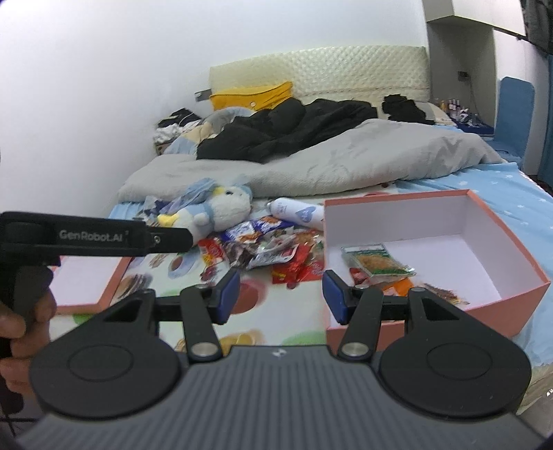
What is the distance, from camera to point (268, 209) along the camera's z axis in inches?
29.13

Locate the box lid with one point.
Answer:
(90, 287)

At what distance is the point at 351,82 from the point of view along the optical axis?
5.761 ft

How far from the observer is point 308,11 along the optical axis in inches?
61.34

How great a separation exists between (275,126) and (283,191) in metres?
0.346

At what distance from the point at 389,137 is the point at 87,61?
172.6cm

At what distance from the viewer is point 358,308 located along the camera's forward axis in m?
0.078

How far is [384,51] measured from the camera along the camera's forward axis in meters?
1.583

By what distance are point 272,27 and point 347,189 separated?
1.728 m

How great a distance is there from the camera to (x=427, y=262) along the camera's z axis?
1.495ft

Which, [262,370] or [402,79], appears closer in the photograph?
[262,370]

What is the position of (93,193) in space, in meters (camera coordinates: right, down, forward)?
(-1.117, -0.122, 1.229)

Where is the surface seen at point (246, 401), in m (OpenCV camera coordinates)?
(-0.007, 0.037, 0.040)

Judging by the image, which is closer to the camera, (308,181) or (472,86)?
(308,181)

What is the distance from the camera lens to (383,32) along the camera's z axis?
1544 mm

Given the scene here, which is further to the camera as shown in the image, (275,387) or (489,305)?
(489,305)

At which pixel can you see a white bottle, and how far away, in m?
(297, 211), 0.617 m

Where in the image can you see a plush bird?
[214, 211]

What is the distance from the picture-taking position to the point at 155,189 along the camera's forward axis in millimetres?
858

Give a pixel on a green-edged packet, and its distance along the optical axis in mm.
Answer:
(377, 261), 433 mm

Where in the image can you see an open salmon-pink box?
(512, 249)

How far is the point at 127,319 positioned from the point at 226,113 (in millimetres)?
1641
